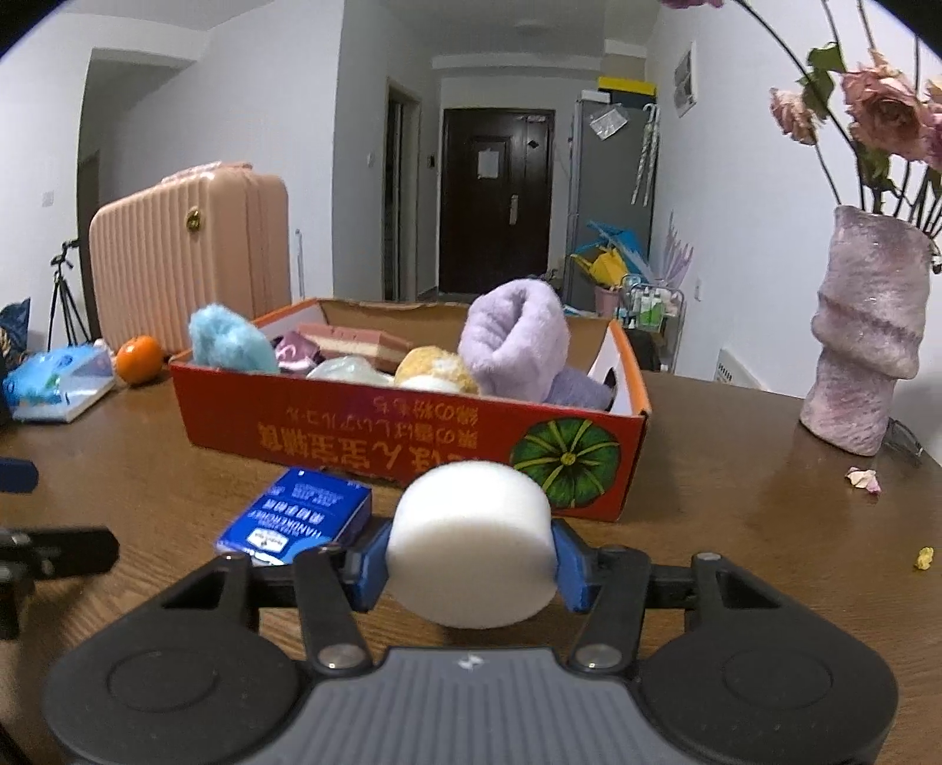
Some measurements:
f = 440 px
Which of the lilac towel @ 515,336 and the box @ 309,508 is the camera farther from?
the lilac towel
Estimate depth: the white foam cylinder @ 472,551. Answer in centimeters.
11.6 cm
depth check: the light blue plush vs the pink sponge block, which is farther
the pink sponge block
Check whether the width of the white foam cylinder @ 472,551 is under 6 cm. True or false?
true
